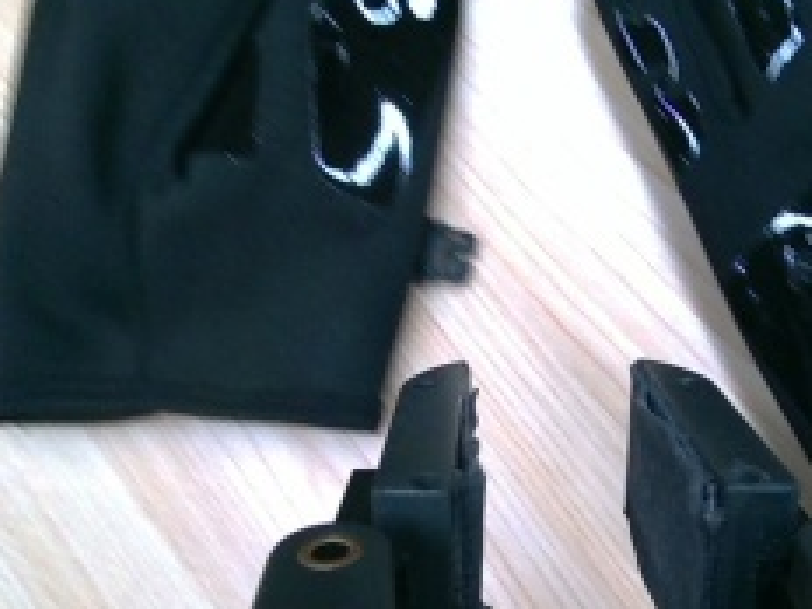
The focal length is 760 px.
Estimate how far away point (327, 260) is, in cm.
15.7
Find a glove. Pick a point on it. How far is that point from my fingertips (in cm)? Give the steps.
Where the fingertips would meet: pixel (549, 415), depth ≈ 11.2 cm
Glove: pixel (215, 239), depth ≈ 15.6 cm
Ahead = object depth - fingertip depth = 15.6 - 11.2 = 4.4 cm
Right of the fingertips ≈ -6.5 cm
Down from the fingertips ≈ -3.3 cm
Distance = √(ahead² + right² + down²) = √(4.4² + (-6.5)² + (-3.3)²) = 8.5 cm
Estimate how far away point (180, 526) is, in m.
0.163
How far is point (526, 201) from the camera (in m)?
0.164
